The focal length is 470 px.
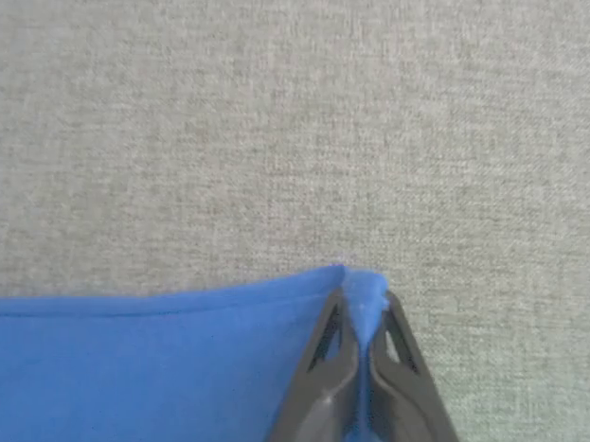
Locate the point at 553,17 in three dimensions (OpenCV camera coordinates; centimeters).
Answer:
(7.4, -5.8, 13.0)

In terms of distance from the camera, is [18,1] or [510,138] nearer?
[510,138]

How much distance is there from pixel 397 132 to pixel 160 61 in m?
0.066

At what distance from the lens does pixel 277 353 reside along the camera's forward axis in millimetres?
103

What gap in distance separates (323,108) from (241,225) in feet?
0.125

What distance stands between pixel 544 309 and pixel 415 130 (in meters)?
0.055

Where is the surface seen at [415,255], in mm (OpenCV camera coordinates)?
(29, 8, 111)

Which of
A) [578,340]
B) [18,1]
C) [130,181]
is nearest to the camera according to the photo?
[578,340]

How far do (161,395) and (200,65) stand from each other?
0.278 feet

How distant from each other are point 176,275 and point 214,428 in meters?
0.036

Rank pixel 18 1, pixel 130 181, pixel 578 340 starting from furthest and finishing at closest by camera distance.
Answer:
pixel 18 1
pixel 130 181
pixel 578 340

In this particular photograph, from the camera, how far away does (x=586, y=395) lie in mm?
99

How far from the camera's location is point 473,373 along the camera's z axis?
0.334ft

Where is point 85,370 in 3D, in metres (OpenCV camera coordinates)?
(-0.046, 0.033, 0.106)

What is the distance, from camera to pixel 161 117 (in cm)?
12.8

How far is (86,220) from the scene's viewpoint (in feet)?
0.394

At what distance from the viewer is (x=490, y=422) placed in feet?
0.323

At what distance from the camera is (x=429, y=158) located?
0.119m

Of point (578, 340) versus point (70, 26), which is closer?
point (578, 340)

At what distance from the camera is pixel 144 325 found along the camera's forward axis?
108 millimetres

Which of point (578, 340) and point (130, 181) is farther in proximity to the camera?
point (130, 181)

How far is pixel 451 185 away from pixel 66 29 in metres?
0.113

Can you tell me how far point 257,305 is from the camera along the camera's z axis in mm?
107
